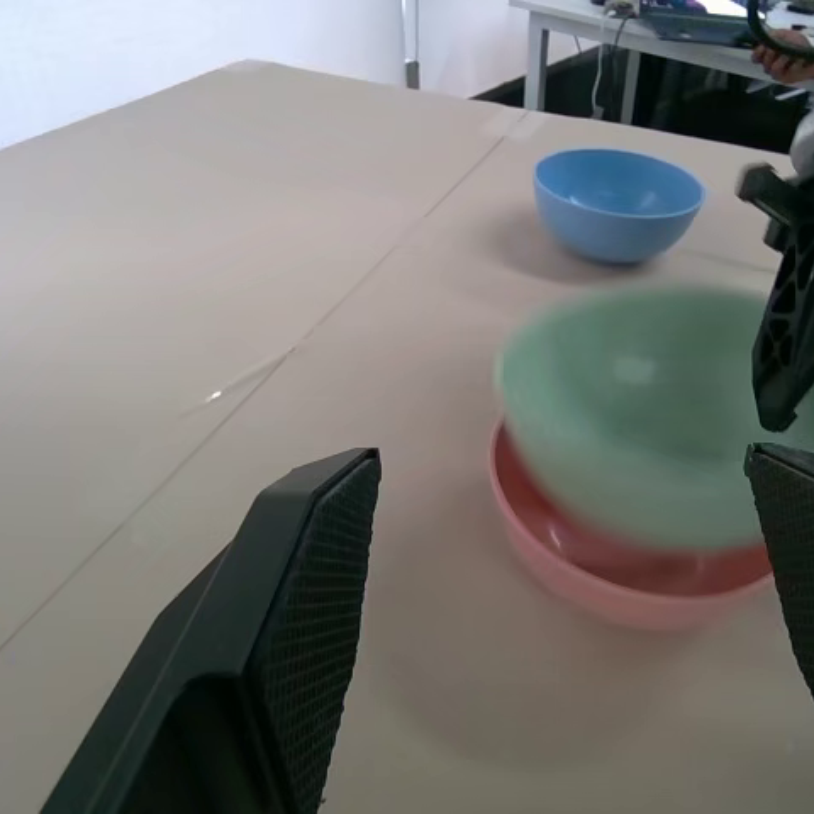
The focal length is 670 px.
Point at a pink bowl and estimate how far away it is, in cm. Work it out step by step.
Position in the image: (614, 589)
Edges: (495, 495), (732, 605)
Span in pixels = √((732 - 495)² + (605 - 495)²) = 261 px
Physical span ≈ 9.1 cm
Depth = focal length · physical span / span in pixels = 670 · 9.1 / 261 = 23.4 cm
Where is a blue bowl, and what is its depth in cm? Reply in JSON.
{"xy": [589, 211], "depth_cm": 46.7}
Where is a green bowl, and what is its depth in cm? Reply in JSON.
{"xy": [626, 389], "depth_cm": 31.2}
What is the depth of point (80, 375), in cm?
38.5
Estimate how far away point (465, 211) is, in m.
0.576
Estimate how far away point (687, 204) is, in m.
0.516
